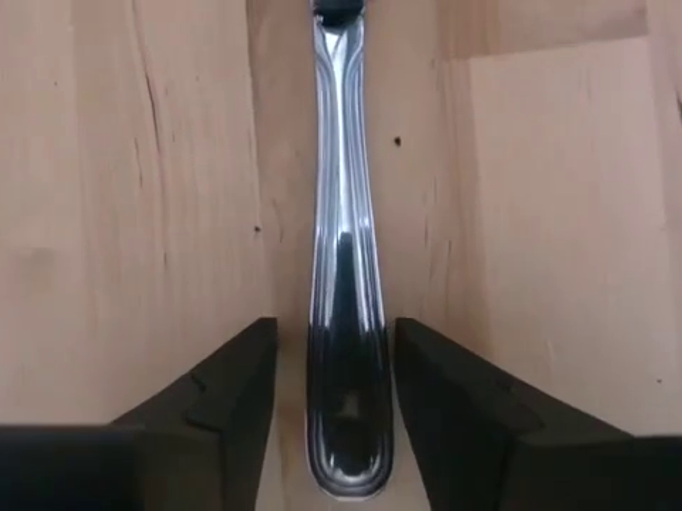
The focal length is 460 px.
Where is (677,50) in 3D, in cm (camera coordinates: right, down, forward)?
(6.5, -4.0, 9.5)

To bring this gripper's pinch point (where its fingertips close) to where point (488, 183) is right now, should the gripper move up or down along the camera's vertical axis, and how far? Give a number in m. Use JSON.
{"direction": "up", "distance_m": 0.033}

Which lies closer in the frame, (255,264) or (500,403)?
(500,403)

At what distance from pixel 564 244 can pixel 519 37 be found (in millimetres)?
42

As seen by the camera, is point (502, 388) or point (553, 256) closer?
point (502, 388)

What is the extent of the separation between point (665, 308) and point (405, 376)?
0.052m

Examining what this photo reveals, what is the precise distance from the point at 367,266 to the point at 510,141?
3.7cm

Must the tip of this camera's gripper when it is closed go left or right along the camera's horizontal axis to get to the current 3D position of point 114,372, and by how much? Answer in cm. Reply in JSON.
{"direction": "left", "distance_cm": 5.0}

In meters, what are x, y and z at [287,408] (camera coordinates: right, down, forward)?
(-0.011, 0.032, 0.094)

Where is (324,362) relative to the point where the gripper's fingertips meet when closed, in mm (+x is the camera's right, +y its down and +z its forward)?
(-4, 2, -18)

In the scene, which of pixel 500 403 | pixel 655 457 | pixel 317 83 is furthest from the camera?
pixel 317 83

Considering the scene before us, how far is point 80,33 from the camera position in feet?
0.308

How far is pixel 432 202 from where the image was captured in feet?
0.305

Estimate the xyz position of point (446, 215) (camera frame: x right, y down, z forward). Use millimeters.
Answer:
(21, -8, 93)

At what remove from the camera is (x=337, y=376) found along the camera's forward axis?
92mm

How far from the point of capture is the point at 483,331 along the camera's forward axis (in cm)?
9.4

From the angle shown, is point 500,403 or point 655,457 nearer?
point 655,457

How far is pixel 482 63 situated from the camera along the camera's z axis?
0.093 metres

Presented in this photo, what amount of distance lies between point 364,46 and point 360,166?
0.024 meters

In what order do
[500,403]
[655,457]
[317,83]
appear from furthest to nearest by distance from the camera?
[317,83], [500,403], [655,457]

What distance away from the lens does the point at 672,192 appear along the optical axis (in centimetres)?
9.4

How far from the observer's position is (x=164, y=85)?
0.093 metres

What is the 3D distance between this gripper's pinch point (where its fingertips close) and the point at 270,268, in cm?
2.8

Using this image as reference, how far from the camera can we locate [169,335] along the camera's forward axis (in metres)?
0.094

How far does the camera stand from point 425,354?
0.283 ft

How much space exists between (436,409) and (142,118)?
0.082 m

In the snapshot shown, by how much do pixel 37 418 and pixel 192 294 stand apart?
4.6cm
